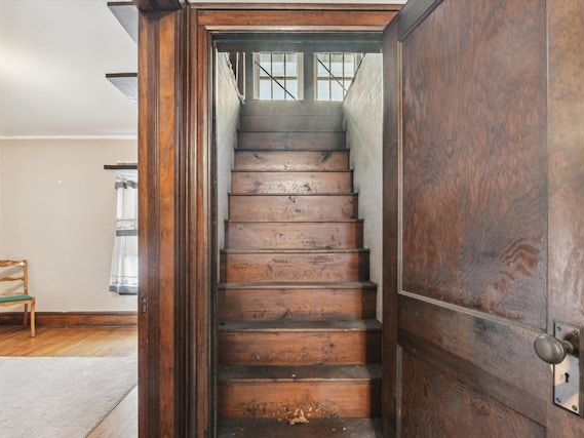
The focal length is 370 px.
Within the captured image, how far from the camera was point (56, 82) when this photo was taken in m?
3.03

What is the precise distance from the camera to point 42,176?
4657mm

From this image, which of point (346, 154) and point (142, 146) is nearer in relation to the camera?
point (142, 146)

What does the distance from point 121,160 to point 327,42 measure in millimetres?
3721

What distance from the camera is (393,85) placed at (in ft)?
4.90

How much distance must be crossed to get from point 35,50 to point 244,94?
2.95 meters

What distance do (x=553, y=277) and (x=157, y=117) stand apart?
1344mm

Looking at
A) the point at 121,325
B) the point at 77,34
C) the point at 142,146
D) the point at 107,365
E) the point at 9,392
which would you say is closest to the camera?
the point at 142,146

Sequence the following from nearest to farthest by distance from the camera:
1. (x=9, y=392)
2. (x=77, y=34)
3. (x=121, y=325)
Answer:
(x=77, y=34) < (x=9, y=392) < (x=121, y=325)

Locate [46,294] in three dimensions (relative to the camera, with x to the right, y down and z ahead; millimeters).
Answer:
(-3042, 941, 4641)

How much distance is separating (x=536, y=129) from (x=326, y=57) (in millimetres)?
4917

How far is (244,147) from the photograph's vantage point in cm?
349

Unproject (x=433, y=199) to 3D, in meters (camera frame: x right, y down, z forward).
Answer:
(0.48, -0.07, 1.26)

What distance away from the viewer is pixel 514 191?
94cm

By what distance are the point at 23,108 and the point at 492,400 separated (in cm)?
442

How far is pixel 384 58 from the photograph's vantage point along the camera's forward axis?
1.60 m

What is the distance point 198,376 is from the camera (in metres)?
1.56

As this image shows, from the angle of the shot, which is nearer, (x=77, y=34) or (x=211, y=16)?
(x=211, y=16)

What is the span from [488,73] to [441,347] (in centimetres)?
83

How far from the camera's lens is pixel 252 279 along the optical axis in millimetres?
2475

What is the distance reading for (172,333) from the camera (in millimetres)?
1428

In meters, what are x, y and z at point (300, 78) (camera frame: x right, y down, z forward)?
(0.12, -2.02, 5.36)

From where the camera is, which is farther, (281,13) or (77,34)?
(77,34)
